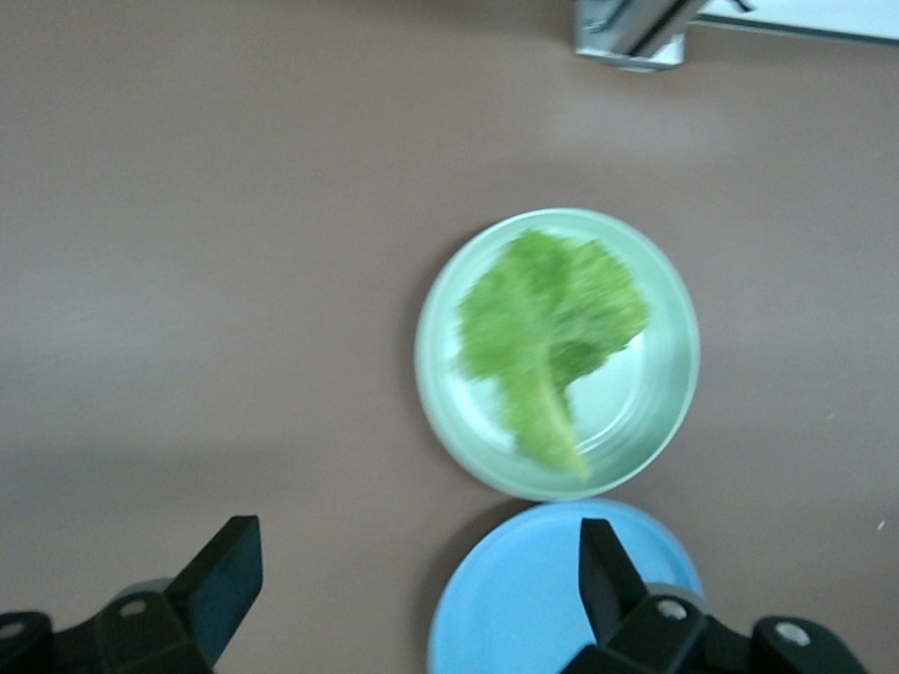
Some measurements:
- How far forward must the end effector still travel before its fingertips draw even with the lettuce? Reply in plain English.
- About 210 mm, forward only.
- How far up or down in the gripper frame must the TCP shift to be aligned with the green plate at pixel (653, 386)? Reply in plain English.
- That's 9 mm up, gripper frame.
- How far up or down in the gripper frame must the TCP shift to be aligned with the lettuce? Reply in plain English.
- Approximately 52 mm up.
